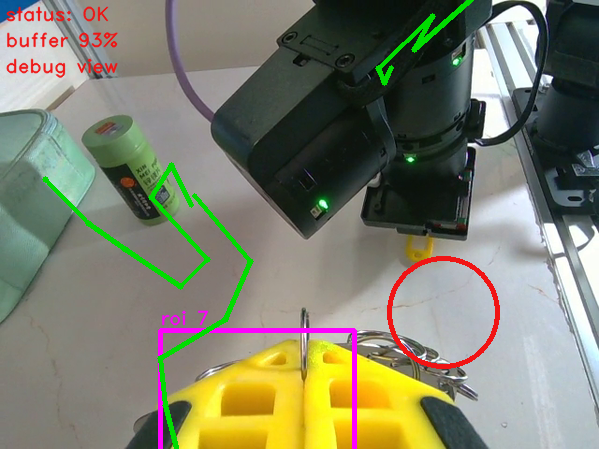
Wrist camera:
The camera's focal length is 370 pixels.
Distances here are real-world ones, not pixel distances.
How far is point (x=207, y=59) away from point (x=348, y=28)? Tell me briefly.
The estimated distance from point (x=348, y=28) to point (x=207, y=59) is 65.1 centimeters.
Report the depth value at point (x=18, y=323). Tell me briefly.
Point (x=18, y=323) is at a depth of 33.9 centimeters.
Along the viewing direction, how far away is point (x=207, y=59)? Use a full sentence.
Seen from the camera, point (x=207, y=59) lies at a depth of 71.6 centimeters.
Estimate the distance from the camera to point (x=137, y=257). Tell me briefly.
Point (x=137, y=257) has a depth from the camera of 37.0 centimeters.
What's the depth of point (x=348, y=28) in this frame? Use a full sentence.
From the look of it, point (x=348, y=28) is 14.7 centimeters from the camera.
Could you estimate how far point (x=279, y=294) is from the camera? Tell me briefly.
Measured from the camera, point (x=279, y=294) is 31.4 centimeters away.
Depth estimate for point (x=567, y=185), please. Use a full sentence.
From the viewpoint of this photo, point (x=567, y=185) is 33.1 centimeters away.
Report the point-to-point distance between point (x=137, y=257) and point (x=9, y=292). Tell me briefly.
Point (x=137, y=257) and point (x=9, y=292) sit about 11.6 centimeters from each other.
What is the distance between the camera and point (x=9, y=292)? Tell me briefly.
The camera depth at point (x=9, y=292) is 34.3 centimeters.
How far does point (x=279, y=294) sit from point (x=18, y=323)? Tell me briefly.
The distance separating point (x=18, y=323) and point (x=279, y=294) is roughly 24.8 centimeters.
